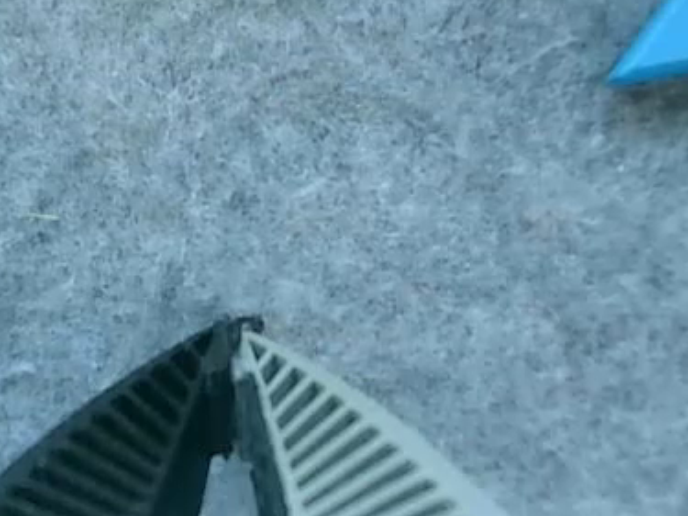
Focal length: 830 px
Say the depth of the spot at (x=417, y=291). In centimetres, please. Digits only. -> 13.3
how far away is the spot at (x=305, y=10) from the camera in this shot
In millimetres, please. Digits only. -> 138
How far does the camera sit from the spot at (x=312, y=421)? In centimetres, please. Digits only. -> 10.3
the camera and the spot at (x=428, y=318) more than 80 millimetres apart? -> yes
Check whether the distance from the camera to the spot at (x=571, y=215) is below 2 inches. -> no
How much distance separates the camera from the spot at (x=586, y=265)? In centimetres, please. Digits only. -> 13.0
